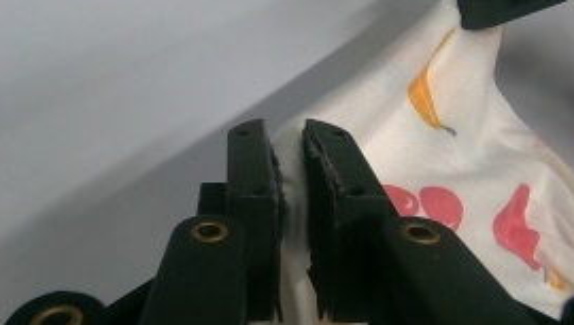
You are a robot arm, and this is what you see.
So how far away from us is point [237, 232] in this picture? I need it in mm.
73mm
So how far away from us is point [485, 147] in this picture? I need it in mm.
190mm
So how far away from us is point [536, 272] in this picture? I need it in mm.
187mm
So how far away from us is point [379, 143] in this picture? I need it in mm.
148mm
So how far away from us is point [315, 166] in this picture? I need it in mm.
94mm
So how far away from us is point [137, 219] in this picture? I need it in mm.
129mm
